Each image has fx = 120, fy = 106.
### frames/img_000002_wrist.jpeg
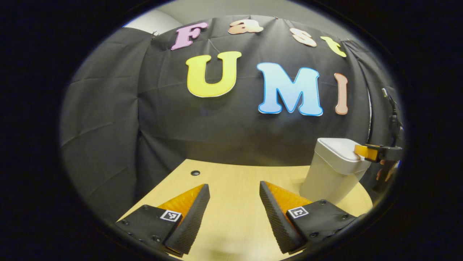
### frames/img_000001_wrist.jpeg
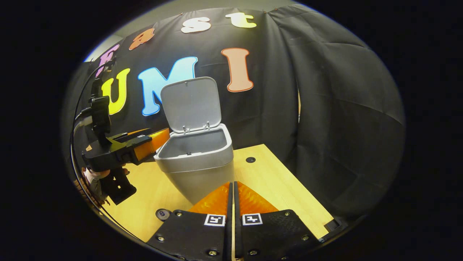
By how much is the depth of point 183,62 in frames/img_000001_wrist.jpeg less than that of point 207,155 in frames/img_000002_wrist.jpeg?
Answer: 30.6 cm
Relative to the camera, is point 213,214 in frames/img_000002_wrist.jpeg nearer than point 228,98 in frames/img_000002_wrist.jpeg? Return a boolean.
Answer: True
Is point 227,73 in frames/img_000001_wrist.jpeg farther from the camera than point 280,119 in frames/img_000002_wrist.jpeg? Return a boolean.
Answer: False
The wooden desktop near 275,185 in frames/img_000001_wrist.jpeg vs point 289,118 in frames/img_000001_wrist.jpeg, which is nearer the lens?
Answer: The wooden desktop near 275,185 in frames/img_000001_wrist.jpeg
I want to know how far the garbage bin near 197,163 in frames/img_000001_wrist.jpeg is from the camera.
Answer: 23.8 cm
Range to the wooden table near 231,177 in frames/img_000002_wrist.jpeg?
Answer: 62.9 cm
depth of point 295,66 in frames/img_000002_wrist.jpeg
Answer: 52.6 cm
